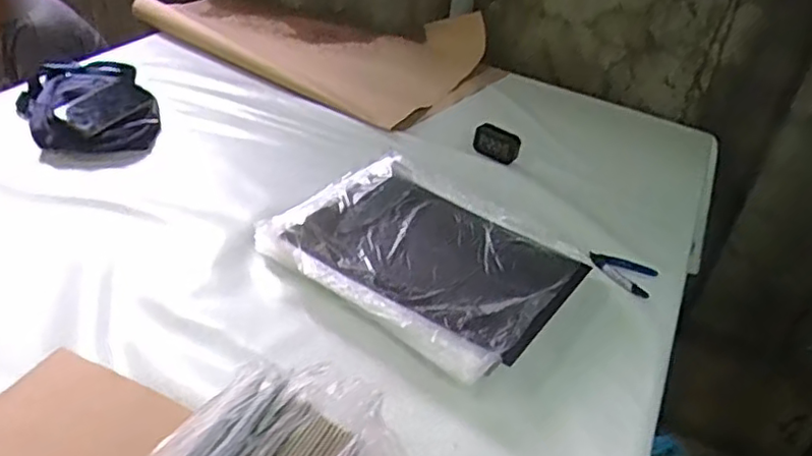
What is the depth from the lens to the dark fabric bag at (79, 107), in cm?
122.0
